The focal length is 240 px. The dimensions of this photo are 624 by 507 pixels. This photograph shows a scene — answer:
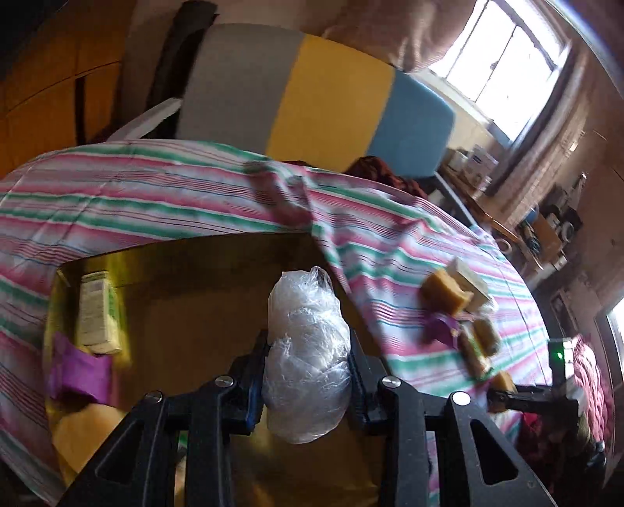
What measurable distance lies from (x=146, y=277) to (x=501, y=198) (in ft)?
6.368

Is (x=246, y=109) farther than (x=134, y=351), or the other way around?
(x=246, y=109)

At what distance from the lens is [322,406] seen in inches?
3.25

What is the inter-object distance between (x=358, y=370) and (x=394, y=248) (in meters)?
0.329

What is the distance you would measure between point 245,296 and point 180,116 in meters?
0.872

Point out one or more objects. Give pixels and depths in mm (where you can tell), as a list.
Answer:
- crumpled plastic bag [304, 351]: 93 mm
- purple packet [78, 374]
- open brown box [202, 281]: 241 mm
- green-and-white carton [97, 312]

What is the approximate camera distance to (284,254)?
271mm

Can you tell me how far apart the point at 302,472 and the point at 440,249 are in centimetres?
49.8

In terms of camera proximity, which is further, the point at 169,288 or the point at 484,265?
the point at 484,265

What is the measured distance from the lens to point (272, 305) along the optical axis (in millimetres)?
115

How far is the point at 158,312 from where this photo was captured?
20.2 centimetres

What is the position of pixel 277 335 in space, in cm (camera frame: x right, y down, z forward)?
(-1.3, 2.8, 10.4)

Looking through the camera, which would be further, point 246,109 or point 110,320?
point 246,109

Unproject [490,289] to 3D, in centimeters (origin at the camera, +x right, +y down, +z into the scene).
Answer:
(46.7, 4.2, 48.0)

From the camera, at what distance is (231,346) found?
0.211 meters

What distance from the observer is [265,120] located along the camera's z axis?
752 millimetres

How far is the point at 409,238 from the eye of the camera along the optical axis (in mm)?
412

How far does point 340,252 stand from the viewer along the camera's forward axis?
350 mm
